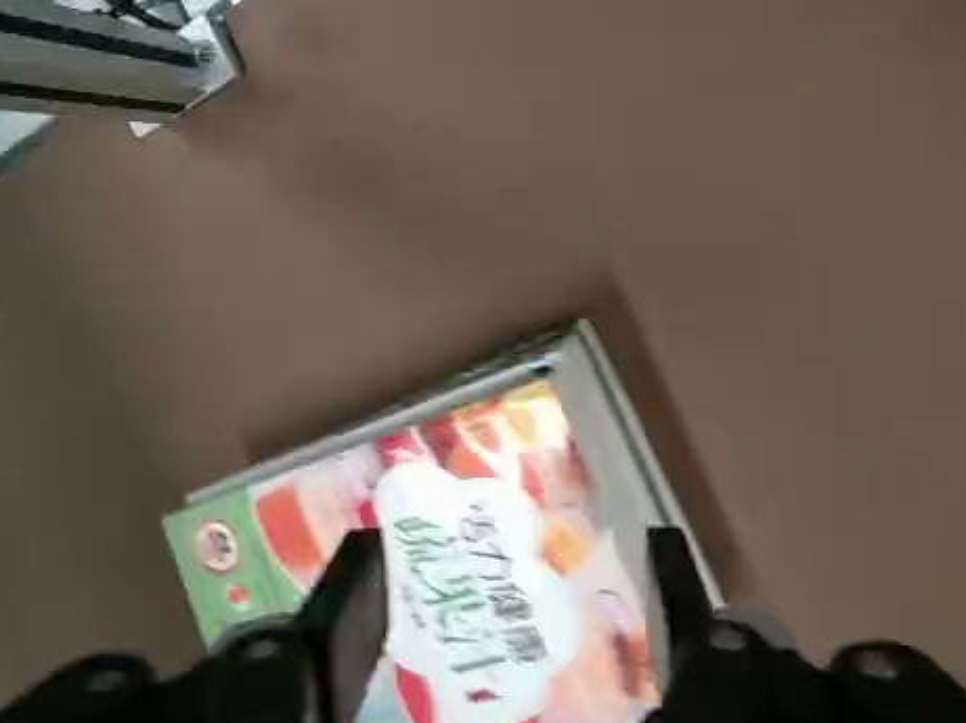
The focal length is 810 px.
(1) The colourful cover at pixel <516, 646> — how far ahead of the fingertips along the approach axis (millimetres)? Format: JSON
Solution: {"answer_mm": 222}
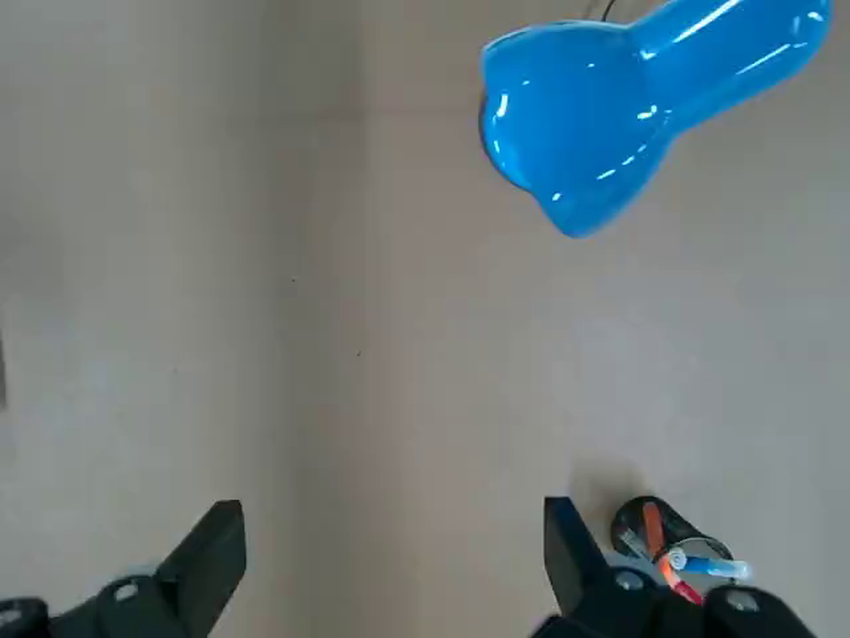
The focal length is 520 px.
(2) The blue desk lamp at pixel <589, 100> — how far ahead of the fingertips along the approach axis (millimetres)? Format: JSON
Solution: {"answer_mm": 85}
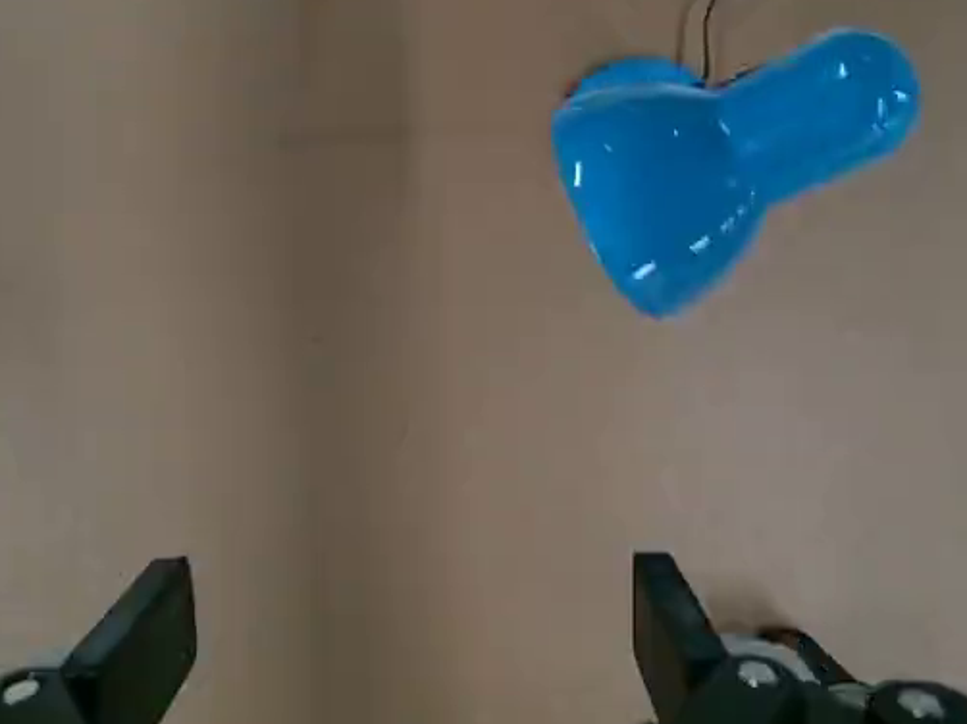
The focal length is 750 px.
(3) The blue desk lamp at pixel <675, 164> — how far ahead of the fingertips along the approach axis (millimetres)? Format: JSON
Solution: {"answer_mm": 154}
